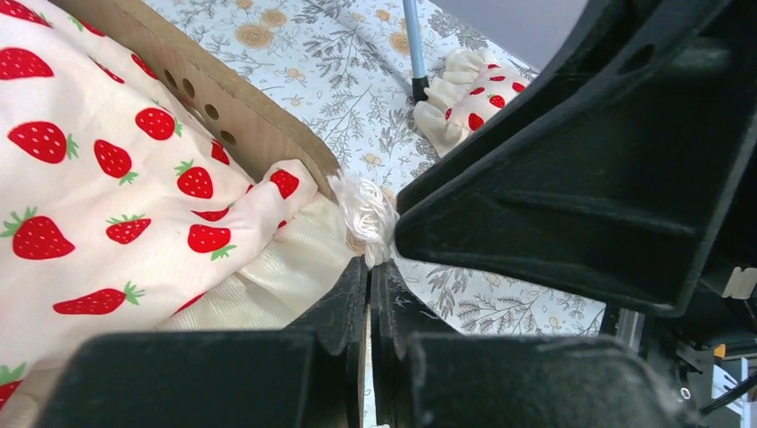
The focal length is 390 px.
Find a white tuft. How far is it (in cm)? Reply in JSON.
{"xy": [366, 214], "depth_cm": 12.4}
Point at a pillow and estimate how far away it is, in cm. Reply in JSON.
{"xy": [464, 98], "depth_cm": 39.7}
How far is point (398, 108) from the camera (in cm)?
43.0
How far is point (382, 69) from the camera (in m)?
0.453
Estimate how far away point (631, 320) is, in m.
0.381
